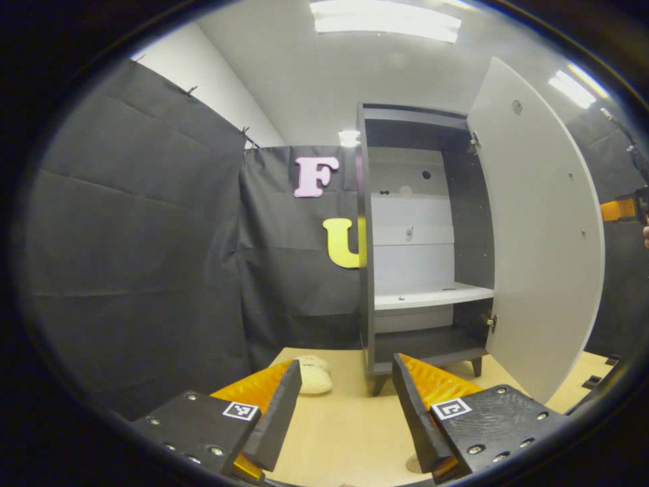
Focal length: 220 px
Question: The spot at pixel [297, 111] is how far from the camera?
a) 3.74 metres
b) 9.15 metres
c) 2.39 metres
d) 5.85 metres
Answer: c)

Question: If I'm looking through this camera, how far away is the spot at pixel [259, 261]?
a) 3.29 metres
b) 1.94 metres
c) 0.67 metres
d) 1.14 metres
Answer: d)

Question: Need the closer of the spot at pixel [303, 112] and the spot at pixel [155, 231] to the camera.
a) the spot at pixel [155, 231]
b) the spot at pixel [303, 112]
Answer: a)

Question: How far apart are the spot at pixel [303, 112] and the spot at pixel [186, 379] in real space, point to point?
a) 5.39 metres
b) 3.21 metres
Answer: b)

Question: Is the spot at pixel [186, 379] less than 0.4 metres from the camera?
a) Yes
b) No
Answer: b)

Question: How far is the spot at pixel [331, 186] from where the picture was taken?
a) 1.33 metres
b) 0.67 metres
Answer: a)

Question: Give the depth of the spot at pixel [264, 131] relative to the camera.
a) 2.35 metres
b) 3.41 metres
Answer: a)

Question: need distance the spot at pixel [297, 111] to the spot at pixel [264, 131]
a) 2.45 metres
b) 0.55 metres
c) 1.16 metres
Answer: b)

